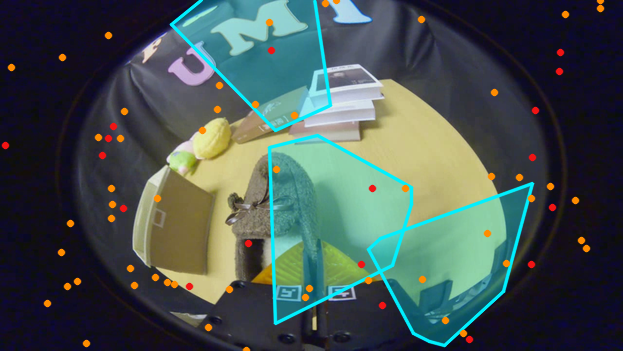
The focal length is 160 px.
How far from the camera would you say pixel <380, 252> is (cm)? 21.5 centimetres
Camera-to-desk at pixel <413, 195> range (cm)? 23.9 centimetres
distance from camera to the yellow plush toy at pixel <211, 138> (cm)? 43.6 centimetres
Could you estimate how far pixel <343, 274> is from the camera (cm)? 8.9 centimetres
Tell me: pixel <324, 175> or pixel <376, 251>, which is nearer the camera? pixel <376, 251>
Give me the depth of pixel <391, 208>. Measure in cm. 24.3 centimetres
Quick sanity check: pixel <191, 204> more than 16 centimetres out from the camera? yes
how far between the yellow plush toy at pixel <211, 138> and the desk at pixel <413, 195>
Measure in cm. 58.7 centimetres
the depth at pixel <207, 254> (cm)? 30.6 centimetres
